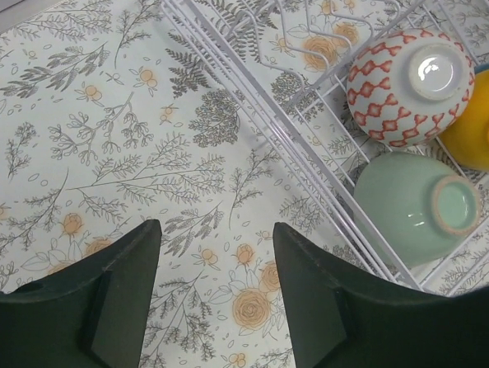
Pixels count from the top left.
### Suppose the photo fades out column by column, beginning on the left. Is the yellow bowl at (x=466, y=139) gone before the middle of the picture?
no

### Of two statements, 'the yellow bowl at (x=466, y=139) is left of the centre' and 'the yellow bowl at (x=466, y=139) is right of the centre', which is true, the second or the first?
the second

